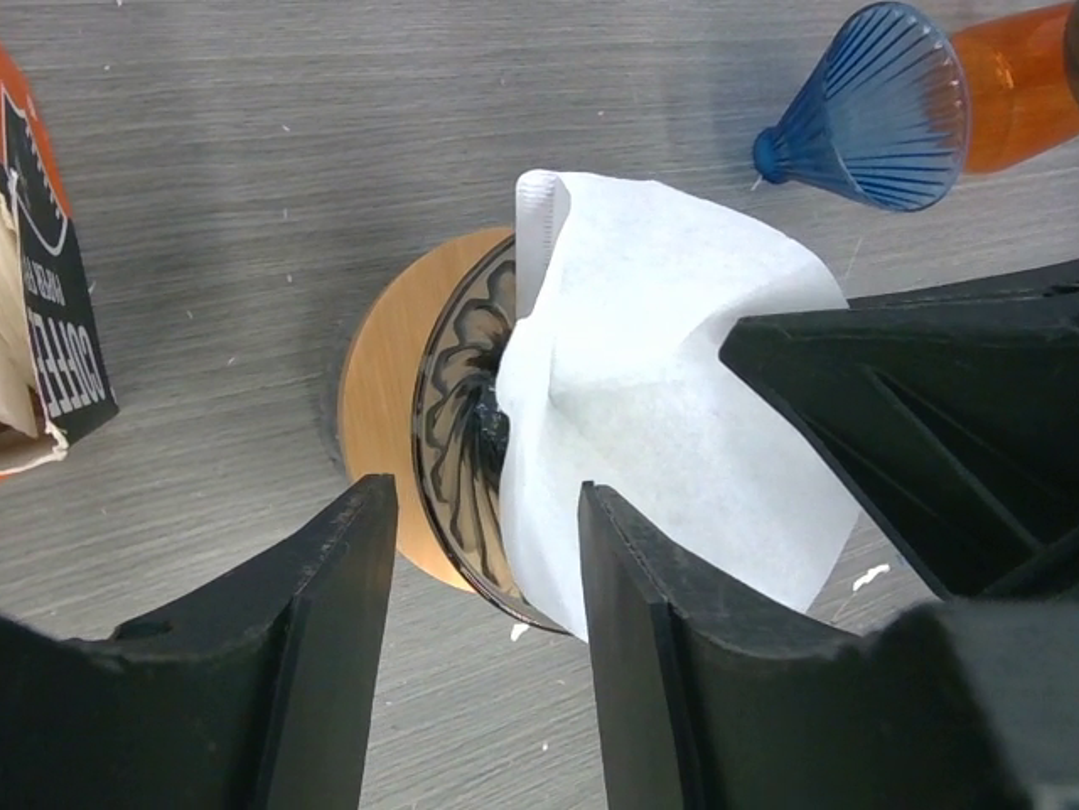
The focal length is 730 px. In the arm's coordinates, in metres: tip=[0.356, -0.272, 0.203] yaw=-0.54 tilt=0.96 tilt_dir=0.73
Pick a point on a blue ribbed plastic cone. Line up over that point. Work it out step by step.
Blue ribbed plastic cone: at (869, 142)
Going straight down, the gripper lands at: (440, 487)
Offset right in the picture ≈ 0.268 m
Offset up in the picture ≈ 0.160 m
Picture right, in the arm's axes = (cos(yaw), sin(yaw)) = (cos(-0.54), sin(-0.54)) = (0.858, -0.514)
Picture up, in the arm's axes = (-sin(yaw), cos(yaw)) = (0.514, 0.858)
Move = offset right × picture right + offset up × picture up = 0.268 × (0.858, -0.514) + 0.160 × (0.514, 0.858) = (0.312, 0.000) m
New position = tip + move = (0.356, -0.272) + (0.312, 0.000) = (0.668, -0.272) m
Distance to move = √(0.312² + 0.000²) = 0.312 m
Lined up already (within 0.02 m)? 0.312 ≥ 0.02, so no
